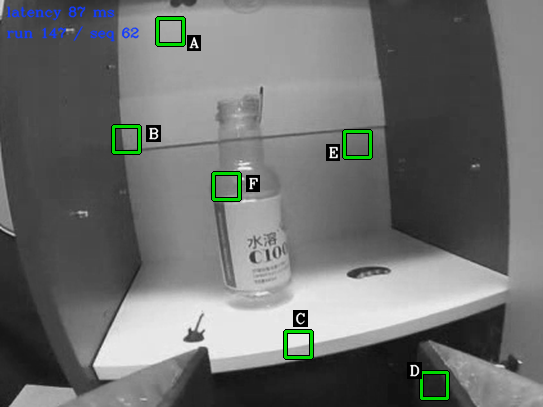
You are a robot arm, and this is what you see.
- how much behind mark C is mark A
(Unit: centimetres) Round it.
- ~21 centimeters.
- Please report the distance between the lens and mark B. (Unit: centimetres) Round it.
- ~57 centimeters.
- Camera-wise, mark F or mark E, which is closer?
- Mark F.
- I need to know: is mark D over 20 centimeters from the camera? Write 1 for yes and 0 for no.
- 0
